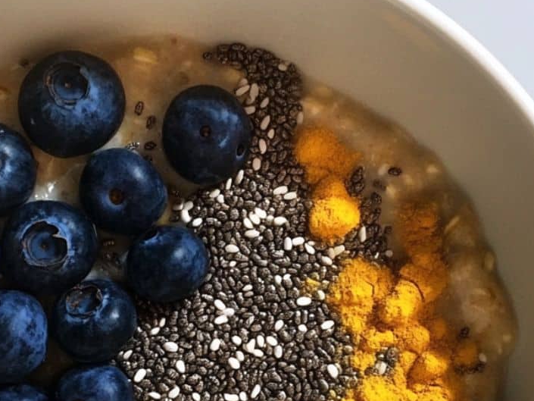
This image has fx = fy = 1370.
**Question:** narrower than 0.037 m, the blueberry @ (70, 103)? Return JSON.
**Answer:** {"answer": true}

